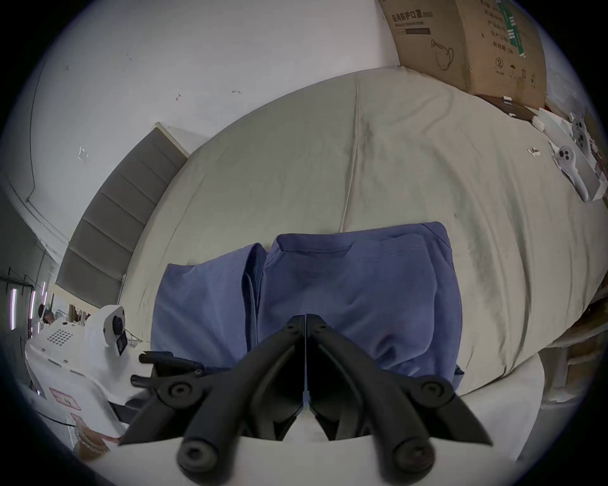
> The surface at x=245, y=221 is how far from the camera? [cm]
Around 28.9 cm.
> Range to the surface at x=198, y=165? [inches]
Estimated at 26.4 in.
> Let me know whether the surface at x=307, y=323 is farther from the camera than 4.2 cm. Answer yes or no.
Yes.
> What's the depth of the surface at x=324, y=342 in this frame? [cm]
Somewhere near 7.5 cm.
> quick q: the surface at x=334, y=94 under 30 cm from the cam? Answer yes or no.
No.
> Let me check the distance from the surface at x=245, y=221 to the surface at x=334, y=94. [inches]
I get 21.6 in.
